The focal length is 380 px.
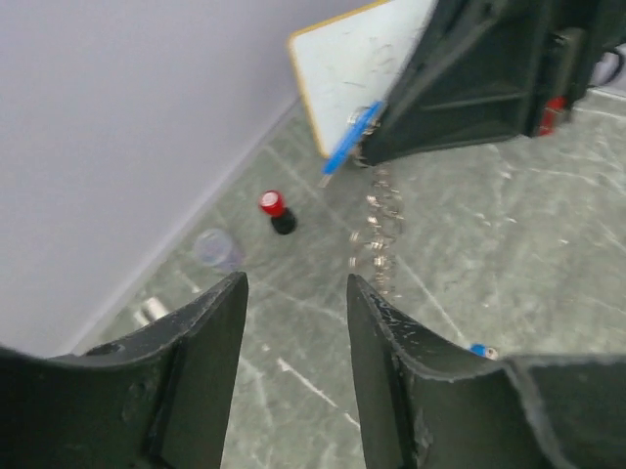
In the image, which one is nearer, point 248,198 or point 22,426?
point 22,426

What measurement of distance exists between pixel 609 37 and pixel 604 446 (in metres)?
0.188

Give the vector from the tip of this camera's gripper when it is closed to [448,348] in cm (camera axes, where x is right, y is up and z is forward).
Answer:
(3.1, -0.8, -5.9)

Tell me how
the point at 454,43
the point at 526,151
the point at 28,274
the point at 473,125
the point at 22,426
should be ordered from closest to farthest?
the point at 22,426, the point at 454,43, the point at 473,125, the point at 28,274, the point at 526,151

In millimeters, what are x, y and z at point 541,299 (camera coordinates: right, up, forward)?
(282, -77, 466)

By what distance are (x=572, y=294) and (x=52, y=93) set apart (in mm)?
661

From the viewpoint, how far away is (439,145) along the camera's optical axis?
20.0 centimetres

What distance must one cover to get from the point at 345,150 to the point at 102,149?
445 millimetres

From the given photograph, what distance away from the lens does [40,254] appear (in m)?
0.516

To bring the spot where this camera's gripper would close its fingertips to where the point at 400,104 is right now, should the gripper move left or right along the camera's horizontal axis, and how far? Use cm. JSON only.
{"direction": "right", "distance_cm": 4.2}

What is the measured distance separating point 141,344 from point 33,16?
1.536 ft

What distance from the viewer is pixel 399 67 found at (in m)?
0.599

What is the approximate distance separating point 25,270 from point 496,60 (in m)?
0.592

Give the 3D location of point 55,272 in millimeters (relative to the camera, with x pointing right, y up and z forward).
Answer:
(-370, -51, 546)

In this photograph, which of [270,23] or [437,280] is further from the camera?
[270,23]

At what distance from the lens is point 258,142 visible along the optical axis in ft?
2.387

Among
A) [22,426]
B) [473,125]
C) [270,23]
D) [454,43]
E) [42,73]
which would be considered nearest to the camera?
[22,426]

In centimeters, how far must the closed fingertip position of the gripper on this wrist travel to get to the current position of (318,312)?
39.4

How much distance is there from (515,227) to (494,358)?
0.507m

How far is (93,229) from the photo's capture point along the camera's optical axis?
0.560 m

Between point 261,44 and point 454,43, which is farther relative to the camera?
point 261,44

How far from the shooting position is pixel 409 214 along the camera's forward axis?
1.863 ft

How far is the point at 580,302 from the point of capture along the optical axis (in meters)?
0.453

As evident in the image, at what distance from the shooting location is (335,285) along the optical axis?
1.792 ft

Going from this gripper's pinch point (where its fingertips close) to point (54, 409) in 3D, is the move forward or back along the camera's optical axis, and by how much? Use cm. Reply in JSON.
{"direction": "back", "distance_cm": 9.3}

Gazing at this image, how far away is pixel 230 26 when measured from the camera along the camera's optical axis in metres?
0.574

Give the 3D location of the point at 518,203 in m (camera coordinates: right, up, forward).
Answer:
(0.289, 0.047, 0.531)
